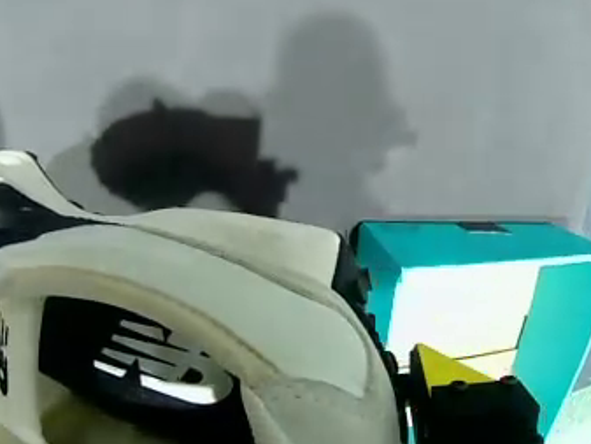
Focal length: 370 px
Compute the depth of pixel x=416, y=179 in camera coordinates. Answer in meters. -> 0.419 m, roughly.
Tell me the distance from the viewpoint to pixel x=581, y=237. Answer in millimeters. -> 373 mm, roughly.
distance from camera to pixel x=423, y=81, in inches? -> I'd say 15.2 in.
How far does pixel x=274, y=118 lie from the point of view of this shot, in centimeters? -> Pixel x=274, y=118 sits about 39.0 cm away.
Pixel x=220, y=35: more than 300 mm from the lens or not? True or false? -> True.
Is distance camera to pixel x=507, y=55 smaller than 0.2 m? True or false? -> False.
